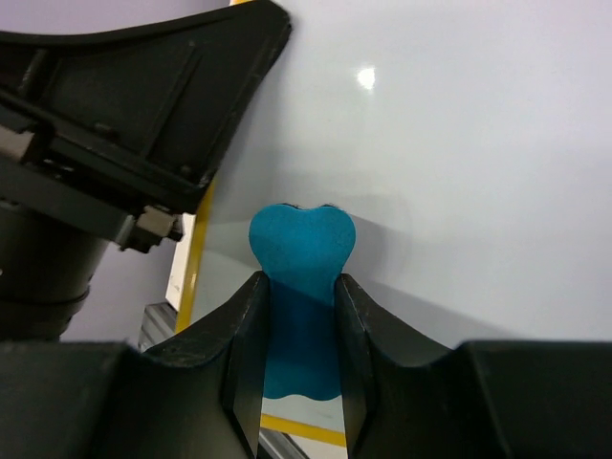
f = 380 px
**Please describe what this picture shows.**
A dark gripper is positioned around a blue, bone-shaped object on a glossy white surface with a yellow border, and a black mechanical part is visible at the left.

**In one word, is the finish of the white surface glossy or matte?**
Glossy

**Camera-to-point at pixel (301, 249) range (millimetres)?**
135

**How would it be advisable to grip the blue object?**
It should be gripped gently at its narrow middle section.

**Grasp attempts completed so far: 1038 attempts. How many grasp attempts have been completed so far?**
A total of 1038 grasp attempts have been completed so far.

**Estimate the true distance between the point at pixel (301, 249) and pixel (174, 201). [millimetres]**
47

